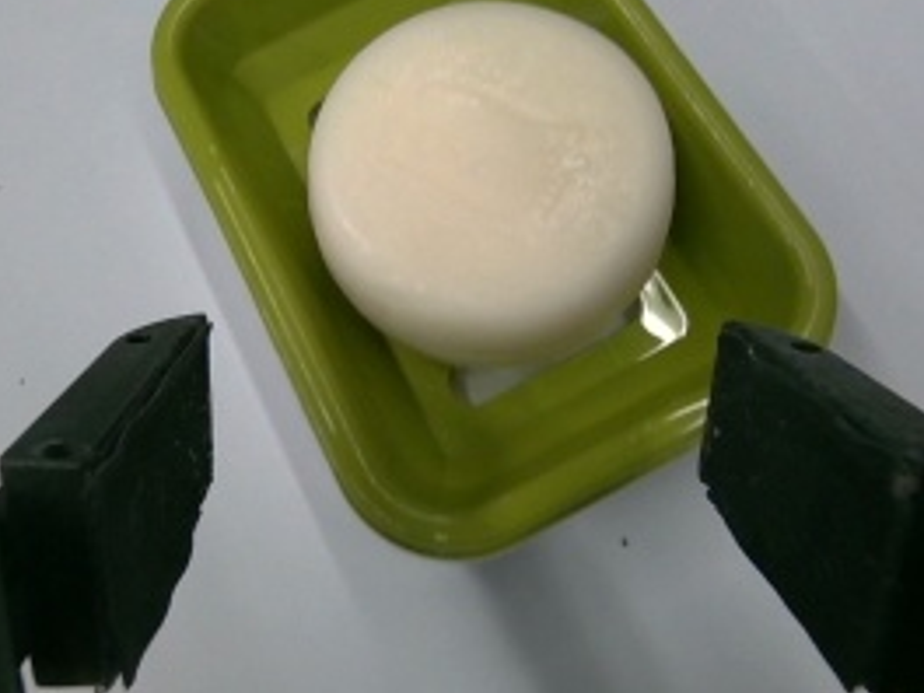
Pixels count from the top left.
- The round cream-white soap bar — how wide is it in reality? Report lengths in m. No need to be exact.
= 0.06
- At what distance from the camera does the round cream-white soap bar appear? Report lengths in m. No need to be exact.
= 0.13
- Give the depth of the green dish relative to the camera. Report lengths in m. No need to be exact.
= 0.15
